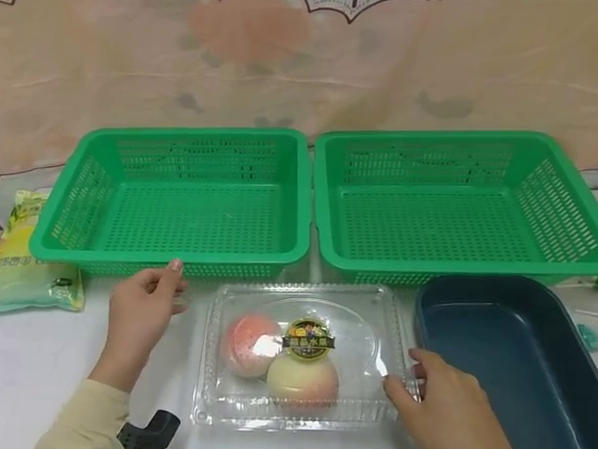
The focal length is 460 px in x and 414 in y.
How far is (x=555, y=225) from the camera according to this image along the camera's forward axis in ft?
2.151

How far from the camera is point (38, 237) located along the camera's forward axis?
1.805ft

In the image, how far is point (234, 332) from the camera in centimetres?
52.2

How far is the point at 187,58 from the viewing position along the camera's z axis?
58.7 centimetres

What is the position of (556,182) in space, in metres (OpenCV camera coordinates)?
(0.351, -0.065, 0.663)

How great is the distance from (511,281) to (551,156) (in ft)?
0.668

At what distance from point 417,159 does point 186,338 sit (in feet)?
1.454

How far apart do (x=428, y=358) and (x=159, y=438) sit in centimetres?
26.9

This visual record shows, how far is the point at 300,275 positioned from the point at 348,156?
223mm

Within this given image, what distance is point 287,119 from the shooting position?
679 millimetres

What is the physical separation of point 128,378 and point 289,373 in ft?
0.525

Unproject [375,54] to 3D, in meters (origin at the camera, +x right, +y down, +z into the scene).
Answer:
(0.096, -0.237, 0.579)

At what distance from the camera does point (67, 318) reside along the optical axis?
1.923ft

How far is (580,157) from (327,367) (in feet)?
1.736

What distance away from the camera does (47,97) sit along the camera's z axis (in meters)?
0.608

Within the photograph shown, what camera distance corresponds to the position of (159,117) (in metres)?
0.682

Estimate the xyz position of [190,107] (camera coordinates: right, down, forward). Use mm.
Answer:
(-162, -193, 668)

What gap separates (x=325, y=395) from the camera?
0.509 metres

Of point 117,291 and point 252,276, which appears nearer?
point 117,291
